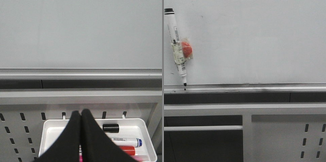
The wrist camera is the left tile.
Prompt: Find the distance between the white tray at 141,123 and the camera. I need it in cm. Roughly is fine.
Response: Approximately 33 centimeters.

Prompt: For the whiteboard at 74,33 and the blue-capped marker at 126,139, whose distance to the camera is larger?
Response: The blue-capped marker.

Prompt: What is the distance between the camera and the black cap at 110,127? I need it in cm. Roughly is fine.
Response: Approximately 33 centimeters.

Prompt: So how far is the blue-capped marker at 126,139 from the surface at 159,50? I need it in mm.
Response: Approximately 168 millimeters.

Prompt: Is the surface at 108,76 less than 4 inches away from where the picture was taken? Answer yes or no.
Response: No.

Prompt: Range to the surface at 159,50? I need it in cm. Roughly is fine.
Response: Approximately 25 centimeters.

